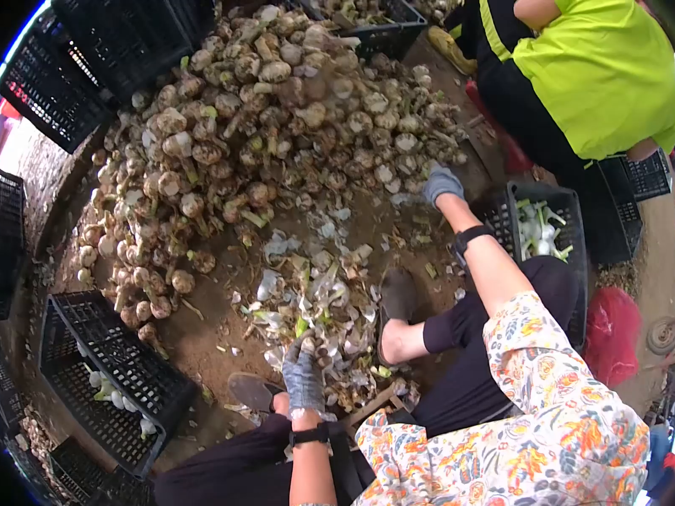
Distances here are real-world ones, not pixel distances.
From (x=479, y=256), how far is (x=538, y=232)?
0.340 m

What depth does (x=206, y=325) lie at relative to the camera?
0.580 meters

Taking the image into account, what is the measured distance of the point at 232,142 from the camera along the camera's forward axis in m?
0.483

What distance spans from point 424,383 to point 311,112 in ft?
2.393

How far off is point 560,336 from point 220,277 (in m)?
0.659

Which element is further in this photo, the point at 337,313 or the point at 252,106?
the point at 337,313

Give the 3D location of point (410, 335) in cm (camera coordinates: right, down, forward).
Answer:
(15.3, 17.4, 51.4)

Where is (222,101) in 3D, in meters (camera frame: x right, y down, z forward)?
(-0.212, -0.275, 0.380)

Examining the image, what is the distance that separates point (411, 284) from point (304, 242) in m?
0.282

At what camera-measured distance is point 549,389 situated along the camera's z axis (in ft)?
0.520

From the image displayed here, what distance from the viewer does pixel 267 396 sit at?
1.728 ft

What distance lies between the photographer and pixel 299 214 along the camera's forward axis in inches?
24.73

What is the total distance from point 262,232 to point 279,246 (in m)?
0.052

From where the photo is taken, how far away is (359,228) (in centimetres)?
63.8

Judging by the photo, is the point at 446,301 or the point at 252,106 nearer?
the point at 252,106

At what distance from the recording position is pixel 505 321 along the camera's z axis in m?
0.259

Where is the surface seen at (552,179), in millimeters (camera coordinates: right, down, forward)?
(798, -283, 691)

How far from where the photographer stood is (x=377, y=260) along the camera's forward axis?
0.643 metres

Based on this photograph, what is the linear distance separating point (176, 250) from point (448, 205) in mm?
576

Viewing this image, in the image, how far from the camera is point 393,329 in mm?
552
